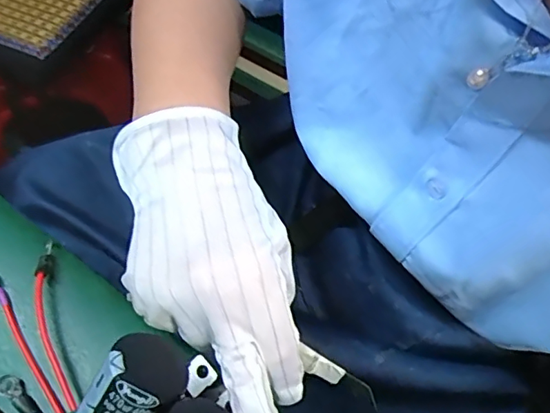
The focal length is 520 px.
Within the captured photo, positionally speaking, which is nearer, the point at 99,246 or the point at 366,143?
the point at 366,143

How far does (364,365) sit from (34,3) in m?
0.67

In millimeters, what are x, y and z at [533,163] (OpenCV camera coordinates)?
(126, -21, 259)

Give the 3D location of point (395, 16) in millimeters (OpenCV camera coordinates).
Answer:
(66, -103, 287)

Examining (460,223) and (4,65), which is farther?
(4,65)

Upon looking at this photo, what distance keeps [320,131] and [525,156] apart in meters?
0.13

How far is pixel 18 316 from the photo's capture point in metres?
0.30

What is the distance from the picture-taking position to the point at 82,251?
0.38 metres

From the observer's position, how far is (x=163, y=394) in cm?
20.8

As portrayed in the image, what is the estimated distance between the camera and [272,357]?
252mm

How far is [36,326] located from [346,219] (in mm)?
237

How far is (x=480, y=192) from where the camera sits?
0.29 m

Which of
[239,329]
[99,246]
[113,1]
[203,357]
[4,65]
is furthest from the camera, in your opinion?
[113,1]

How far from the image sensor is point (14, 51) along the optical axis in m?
0.69

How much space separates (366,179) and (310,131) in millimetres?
52

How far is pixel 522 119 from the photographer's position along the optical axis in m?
0.25

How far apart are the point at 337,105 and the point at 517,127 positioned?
0.374 feet

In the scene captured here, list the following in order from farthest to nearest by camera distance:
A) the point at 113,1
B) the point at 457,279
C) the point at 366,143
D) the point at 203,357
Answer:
the point at 113,1 > the point at 366,143 > the point at 457,279 > the point at 203,357

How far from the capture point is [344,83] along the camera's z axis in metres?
0.33

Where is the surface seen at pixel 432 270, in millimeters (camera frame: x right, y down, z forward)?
(93, 38, 313)

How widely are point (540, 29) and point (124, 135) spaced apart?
20.6cm

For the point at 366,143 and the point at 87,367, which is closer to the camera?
the point at 87,367

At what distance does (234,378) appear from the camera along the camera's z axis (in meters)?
0.25
